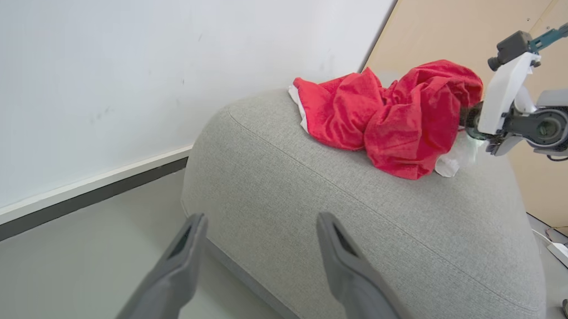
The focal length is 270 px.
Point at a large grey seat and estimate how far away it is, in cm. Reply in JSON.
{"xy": [400, 237], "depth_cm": 31.0}
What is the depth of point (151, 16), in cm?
44.5
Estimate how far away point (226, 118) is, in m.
0.41
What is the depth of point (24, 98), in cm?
36.6
